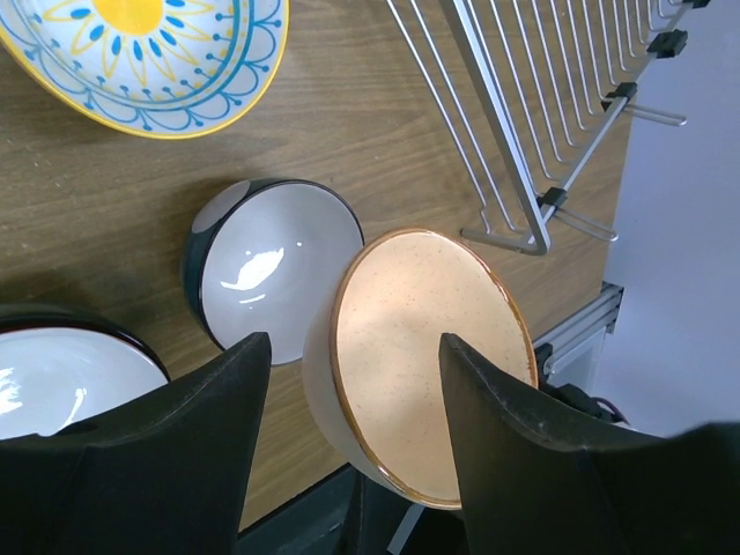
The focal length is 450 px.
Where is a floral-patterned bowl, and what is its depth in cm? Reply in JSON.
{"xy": [155, 68], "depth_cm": 22.1}
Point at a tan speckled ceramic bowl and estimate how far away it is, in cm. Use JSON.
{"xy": [414, 286], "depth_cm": 20.0}
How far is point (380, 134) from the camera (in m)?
0.357
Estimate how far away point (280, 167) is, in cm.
31.0
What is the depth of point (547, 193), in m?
0.434
